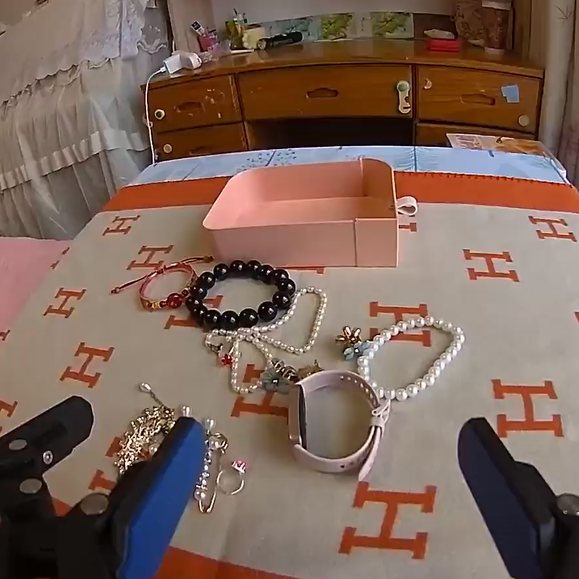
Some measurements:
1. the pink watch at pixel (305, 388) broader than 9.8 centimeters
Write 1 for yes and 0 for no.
0
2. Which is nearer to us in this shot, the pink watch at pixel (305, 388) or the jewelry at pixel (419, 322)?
The pink watch sits closer.
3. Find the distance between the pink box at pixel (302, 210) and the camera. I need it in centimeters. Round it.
43 centimeters, roughly.
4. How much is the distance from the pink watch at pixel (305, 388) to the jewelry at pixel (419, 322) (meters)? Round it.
About 0.10 meters apart.
